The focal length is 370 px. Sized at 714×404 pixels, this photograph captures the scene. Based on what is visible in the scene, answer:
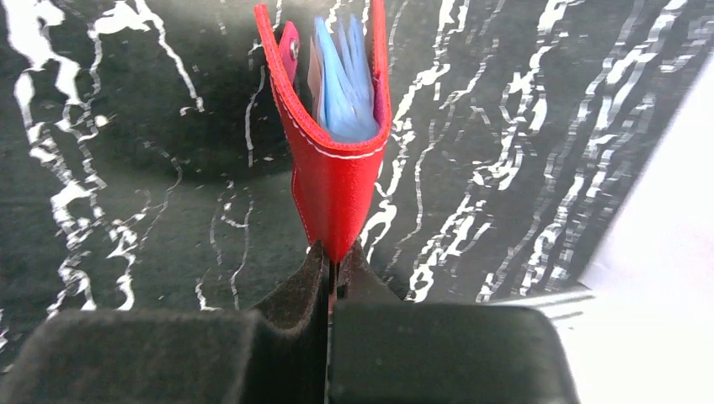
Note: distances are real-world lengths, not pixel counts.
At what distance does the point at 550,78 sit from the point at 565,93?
1.02 inches

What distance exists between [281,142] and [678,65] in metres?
0.388

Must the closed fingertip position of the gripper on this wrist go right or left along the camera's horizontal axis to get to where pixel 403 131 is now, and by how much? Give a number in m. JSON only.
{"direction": "right", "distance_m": 0.038}

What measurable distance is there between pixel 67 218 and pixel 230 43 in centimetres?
11.6

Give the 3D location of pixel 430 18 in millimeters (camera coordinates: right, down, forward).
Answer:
(43, -110, 212)

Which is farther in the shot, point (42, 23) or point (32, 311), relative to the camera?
point (32, 311)

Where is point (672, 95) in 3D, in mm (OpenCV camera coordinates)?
(318, -112, 365)

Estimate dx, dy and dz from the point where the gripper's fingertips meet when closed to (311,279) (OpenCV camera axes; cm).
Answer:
(-0.5, 0.2, -5.0)

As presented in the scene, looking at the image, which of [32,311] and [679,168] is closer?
[32,311]

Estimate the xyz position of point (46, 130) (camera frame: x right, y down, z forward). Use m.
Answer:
(-0.135, -0.033, 0.157)

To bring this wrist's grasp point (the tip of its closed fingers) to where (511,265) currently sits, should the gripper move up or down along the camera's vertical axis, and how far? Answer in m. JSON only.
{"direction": "down", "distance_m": 0.045}

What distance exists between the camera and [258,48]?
0.588ft

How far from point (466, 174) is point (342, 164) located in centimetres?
21.6

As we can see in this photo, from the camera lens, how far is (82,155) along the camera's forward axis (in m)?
0.167

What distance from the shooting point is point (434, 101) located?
240mm

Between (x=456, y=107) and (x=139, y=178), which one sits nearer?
(x=139, y=178)

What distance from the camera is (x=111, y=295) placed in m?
0.204

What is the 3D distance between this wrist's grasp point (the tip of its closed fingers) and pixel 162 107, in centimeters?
10.9

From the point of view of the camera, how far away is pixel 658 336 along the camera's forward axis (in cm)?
42.8

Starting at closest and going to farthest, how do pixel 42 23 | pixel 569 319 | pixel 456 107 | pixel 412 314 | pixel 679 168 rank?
pixel 412 314
pixel 42 23
pixel 456 107
pixel 679 168
pixel 569 319

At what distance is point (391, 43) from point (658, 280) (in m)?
0.437

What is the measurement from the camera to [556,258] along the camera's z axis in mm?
416

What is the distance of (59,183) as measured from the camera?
168 mm

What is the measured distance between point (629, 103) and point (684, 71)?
0.247 ft

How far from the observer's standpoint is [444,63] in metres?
0.230

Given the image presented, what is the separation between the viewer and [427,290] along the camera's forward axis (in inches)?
13.09

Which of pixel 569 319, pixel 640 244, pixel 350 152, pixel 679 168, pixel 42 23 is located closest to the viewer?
pixel 350 152
